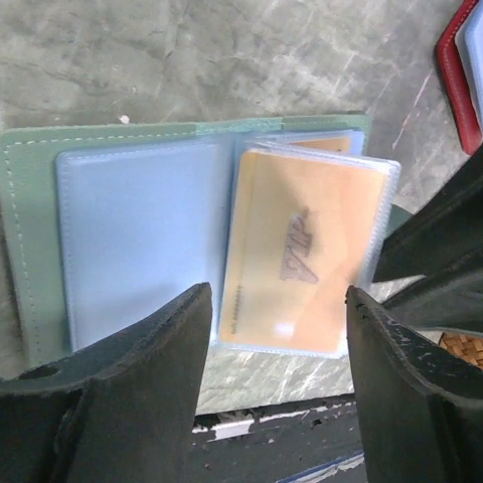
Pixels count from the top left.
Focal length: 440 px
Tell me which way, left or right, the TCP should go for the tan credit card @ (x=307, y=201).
right

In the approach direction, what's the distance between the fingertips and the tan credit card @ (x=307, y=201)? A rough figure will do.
4 centimeters

